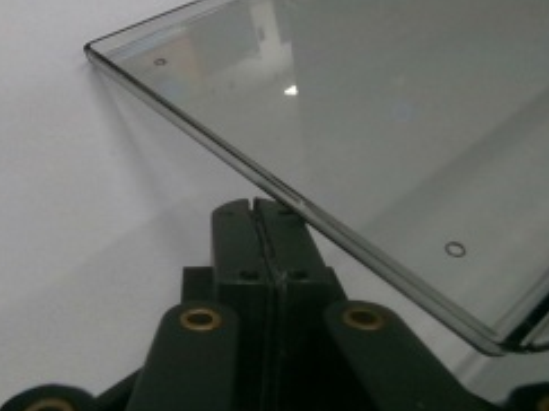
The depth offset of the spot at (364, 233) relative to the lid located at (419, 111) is -0.037 meters.
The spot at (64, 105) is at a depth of 0.125 meters.
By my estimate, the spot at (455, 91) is 0.164 meters from the camera.
